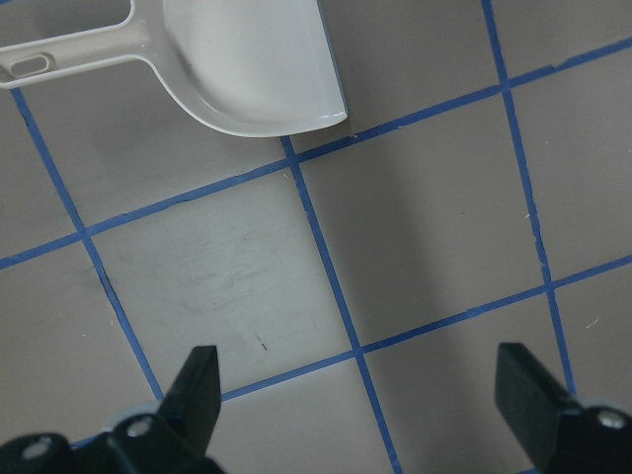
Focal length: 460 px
| fingertip approach distance the dustpan located at x=247, y=70 | 34.5 centimetres. |
| L/R offset from the fingertips to the dustpan located at x=247, y=70 | Left: 9.7 centimetres. |
